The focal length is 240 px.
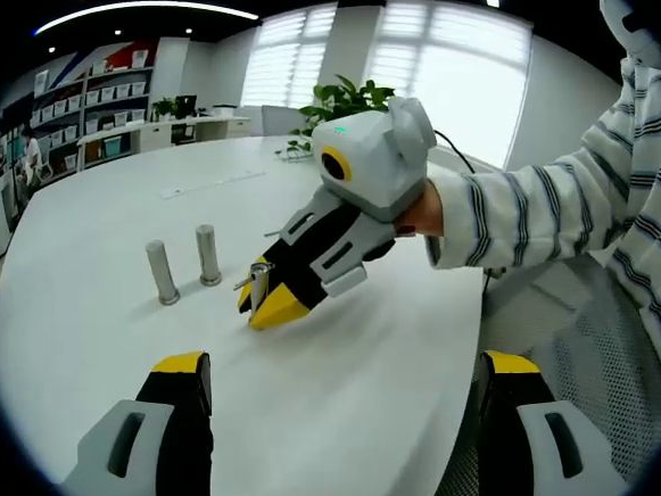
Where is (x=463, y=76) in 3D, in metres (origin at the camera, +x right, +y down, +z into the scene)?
(1.319, -1.746, 1.697)

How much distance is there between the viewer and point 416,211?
18.1 cm

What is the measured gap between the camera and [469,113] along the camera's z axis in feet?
6.001

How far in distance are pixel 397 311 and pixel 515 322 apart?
0.592 feet

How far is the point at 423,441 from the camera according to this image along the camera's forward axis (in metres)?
0.134

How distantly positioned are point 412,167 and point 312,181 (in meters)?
0.501

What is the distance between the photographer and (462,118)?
1892mm

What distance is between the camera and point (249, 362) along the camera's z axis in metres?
0.178

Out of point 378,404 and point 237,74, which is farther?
point 237,74

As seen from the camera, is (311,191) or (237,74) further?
(237,74)

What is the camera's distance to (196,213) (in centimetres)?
36.9

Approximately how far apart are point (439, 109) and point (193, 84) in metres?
5.014

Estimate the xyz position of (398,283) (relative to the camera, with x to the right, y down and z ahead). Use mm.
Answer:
(91, 48, 310)

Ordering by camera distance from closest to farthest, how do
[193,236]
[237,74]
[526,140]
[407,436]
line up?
[407,436] < [193,236] < [526,140] < [237,74]

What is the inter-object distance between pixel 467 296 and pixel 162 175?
0.726 meters

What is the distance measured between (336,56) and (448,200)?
125.38 inches

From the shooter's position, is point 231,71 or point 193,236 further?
point 231,71

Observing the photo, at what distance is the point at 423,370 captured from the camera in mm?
197

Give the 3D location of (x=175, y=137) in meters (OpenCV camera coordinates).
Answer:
(-2.463, -1.751, 2.939)

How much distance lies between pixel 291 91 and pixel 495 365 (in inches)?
147.71

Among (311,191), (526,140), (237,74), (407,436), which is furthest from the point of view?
(237,74)

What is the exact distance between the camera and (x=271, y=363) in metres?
0.182

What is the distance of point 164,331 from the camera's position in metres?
0.176
